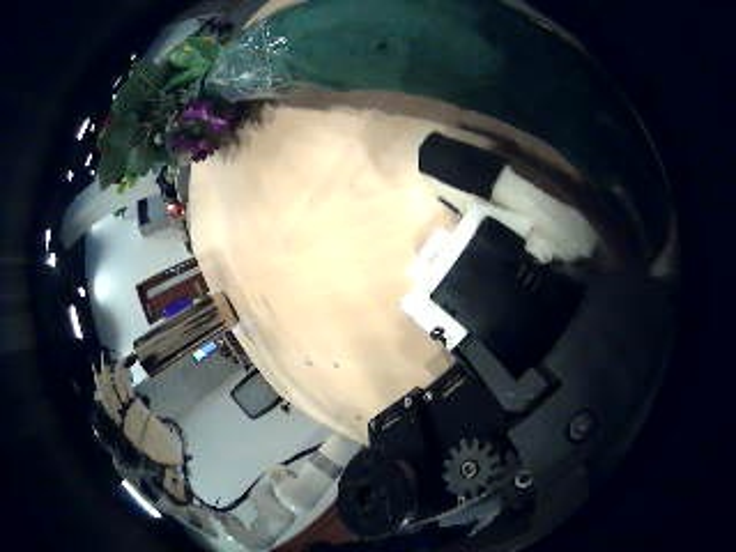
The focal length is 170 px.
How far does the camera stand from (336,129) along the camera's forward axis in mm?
70

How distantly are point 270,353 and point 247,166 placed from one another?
33.3cm

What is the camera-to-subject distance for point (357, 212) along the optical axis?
0.083 meters

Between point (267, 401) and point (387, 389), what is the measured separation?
2.043 metres

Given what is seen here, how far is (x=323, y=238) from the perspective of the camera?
0.334ft

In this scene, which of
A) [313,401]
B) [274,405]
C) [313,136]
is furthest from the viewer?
[274,405]

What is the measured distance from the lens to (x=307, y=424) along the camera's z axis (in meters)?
1.547

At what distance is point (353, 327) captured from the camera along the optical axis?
12.0 centimetres

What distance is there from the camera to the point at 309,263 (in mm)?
119

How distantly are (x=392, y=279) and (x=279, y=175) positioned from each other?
10.1 centimetres

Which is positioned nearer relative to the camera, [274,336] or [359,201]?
[359,201]

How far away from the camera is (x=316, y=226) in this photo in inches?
4.00

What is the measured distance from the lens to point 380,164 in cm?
6.7

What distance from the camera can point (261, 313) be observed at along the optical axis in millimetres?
232

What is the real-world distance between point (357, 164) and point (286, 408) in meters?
2.071

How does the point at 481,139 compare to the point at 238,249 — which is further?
the point at 238,249

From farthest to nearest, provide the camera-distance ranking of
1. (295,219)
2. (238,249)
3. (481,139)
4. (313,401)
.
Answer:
(313,401)
(238,249)
(295,219)
(481,139)

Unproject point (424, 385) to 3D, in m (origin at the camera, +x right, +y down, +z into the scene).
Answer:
(0.043, 0.080, 0.106)

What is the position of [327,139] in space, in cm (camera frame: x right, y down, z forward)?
(-1.8, -6.8, 7.4)

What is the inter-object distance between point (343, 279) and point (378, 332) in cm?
4.0

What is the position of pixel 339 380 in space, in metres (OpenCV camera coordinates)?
(-0.027, 0.121, 0.175)

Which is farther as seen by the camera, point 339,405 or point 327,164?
point 339,405

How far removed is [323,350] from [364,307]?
91 mm
